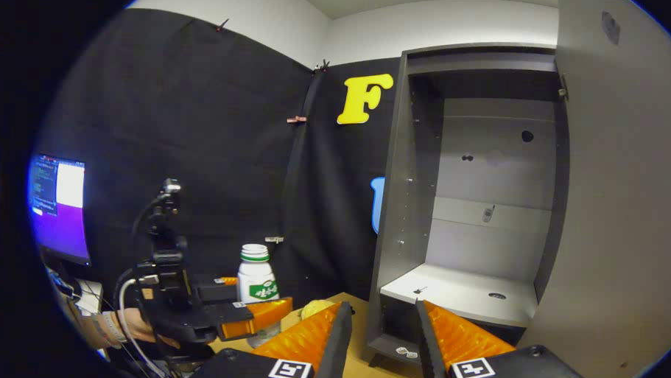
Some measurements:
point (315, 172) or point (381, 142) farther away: point (315, 172)
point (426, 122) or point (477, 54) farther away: point (426, 122)
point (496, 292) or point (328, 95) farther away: point (328, 95)
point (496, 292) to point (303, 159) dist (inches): 35.8
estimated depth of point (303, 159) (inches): 40.6
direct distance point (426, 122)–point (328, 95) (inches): 25.7
